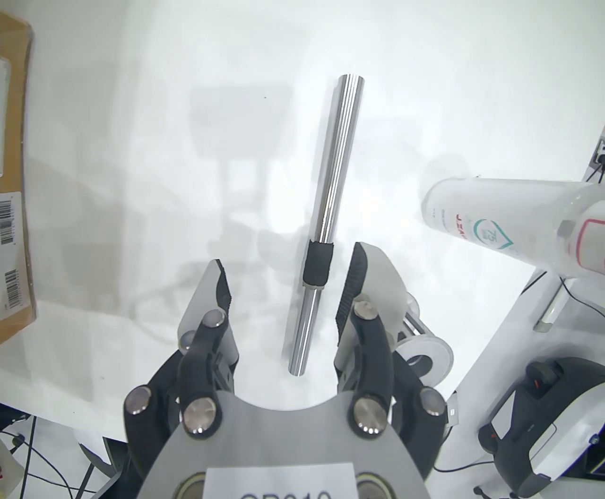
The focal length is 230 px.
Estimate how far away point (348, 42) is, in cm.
13.6
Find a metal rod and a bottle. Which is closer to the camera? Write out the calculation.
Metal rod: pixel (336, 156), depth ~ 15.5 cm
Bottle: pixel (501, 222), depth ~ 11.0 cm
Compare the depths: 11.0 < 15.5
Closer: bottle
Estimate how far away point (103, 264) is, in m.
0.180
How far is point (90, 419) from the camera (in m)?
0.237
